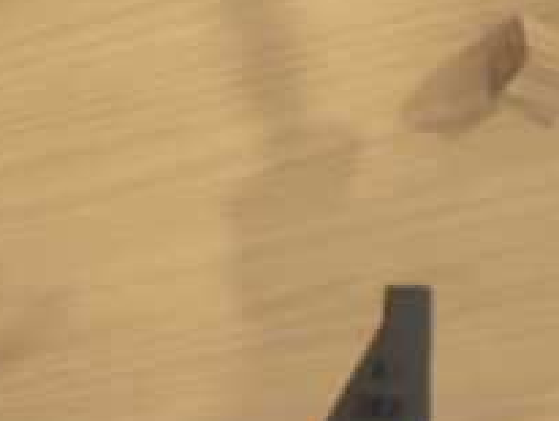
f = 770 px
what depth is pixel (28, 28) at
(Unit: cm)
Approx. 25.1 centimetres
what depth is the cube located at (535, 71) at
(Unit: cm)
Approx. 21.3 centimetres
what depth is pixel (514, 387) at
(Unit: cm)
Approx. 39.2 centimetres
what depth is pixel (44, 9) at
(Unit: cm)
Approx. 24.5 centimetres
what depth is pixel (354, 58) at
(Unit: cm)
Approx. 24.4 centimetres
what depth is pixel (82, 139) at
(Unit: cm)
Approx. 28.5 centimetres
